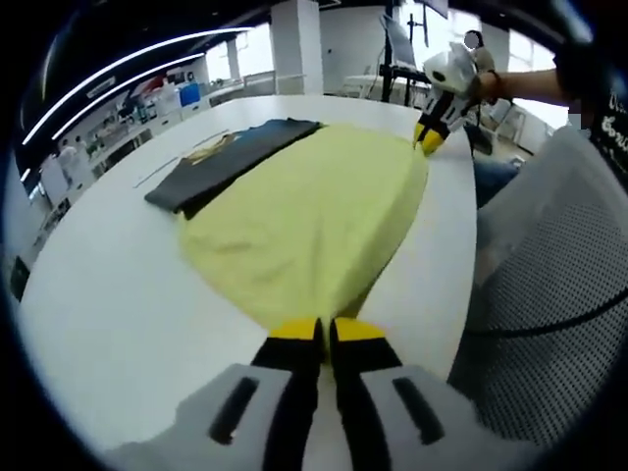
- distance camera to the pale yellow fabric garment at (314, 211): 8 inches
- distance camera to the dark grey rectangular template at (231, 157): 12 inches
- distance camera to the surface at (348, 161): 11 inches
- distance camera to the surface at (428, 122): 11 inches
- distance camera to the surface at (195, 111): 68 inches
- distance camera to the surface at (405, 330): 5 inches
